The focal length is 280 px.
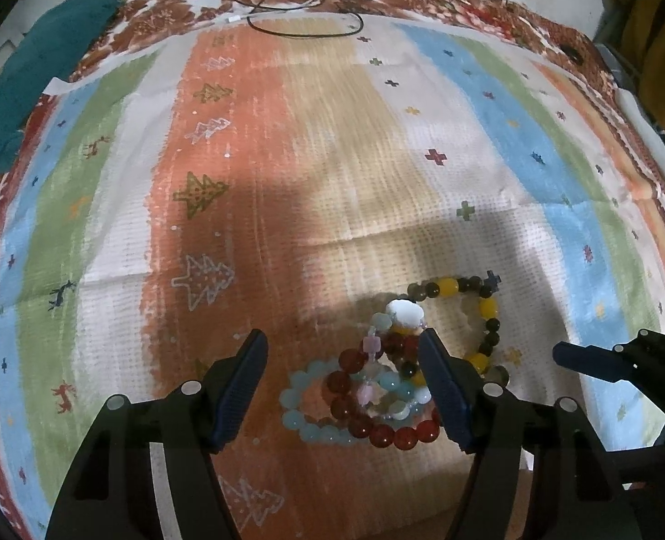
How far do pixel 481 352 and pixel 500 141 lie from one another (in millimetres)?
215

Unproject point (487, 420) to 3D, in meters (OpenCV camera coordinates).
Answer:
(0.044, 0.044, 0.063)

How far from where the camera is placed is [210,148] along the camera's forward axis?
7.68 inches

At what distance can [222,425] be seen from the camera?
68mm

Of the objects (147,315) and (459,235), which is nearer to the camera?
(147,315)

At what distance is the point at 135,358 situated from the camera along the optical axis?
134mm

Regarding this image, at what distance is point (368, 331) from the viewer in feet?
0.514

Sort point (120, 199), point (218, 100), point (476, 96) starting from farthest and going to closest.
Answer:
1. point (476, 96)
2. point (218, 100)
3. point (120, 199)

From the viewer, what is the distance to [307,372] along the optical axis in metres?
0.144

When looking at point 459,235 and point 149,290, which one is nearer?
point 149,290

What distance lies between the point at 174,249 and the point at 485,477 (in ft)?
0.630

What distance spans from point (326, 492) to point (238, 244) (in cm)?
15.8

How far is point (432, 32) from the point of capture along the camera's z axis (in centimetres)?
33.4

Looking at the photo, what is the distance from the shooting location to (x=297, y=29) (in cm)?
28.5

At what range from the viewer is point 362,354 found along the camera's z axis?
141 millimetres

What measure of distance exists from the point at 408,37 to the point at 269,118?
30.0 centimetres

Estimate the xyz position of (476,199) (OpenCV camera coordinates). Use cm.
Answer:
(11.4, -5.5, 19.5)

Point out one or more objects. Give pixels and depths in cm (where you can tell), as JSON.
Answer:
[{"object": "teal cloth", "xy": [33, 73]}, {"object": "striped cloth", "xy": [338, 169], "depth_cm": 19.7}, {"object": "white charm", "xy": [404, 312], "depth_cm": 15.1}, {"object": "black cable", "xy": [302, 36]}]
